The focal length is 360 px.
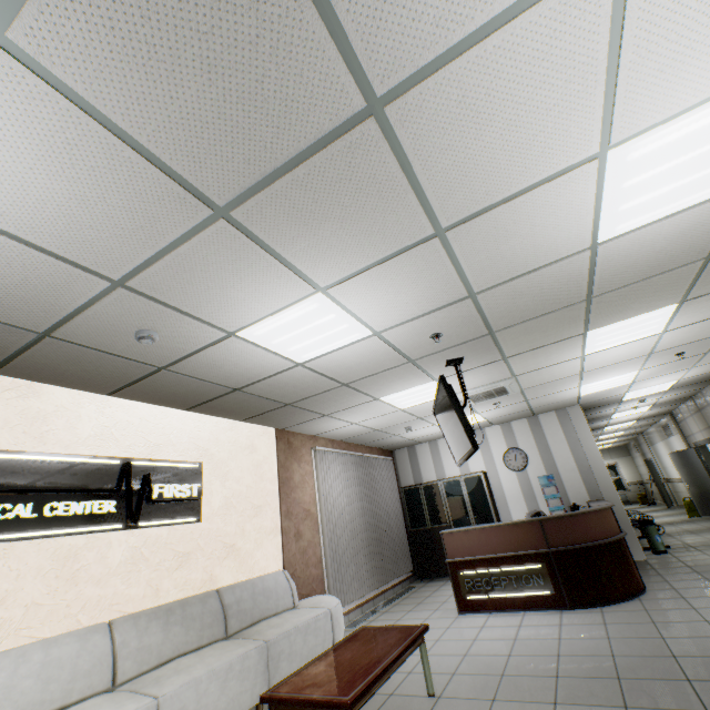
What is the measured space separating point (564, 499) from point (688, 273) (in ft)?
21.0

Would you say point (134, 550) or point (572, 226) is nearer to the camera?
point (572, 226)

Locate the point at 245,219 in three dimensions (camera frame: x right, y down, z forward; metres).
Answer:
(-0.65, -0.81, 2.11)

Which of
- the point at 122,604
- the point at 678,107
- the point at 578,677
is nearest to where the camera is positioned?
the point at 678,107

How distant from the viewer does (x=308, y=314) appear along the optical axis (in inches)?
124

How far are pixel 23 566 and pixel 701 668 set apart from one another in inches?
231

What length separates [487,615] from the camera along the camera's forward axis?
5.41 meters

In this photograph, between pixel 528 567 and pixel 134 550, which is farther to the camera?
pixel 528 567

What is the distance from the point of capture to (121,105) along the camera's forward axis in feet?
4.87

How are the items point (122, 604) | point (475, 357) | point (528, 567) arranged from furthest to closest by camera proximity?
point (528, 567)
point (475, 357)
point (122, 604)

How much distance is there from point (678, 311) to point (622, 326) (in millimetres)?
598

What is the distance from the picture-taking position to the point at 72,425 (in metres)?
3.67

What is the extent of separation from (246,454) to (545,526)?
474 centimetres

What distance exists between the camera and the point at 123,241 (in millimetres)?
2115

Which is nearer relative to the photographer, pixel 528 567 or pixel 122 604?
pixel 122 604

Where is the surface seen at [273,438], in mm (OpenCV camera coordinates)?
(-1436, 1475, 6250)

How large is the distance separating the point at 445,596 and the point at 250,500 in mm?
4495

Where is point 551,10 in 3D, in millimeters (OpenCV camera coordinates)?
(783, -1370, 1412)

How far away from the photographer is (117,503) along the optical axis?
3740mm

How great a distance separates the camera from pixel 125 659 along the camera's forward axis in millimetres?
3166

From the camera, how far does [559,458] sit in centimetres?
845

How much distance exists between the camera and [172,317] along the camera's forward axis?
2883 millimetres

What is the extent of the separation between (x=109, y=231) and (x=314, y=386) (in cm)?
309
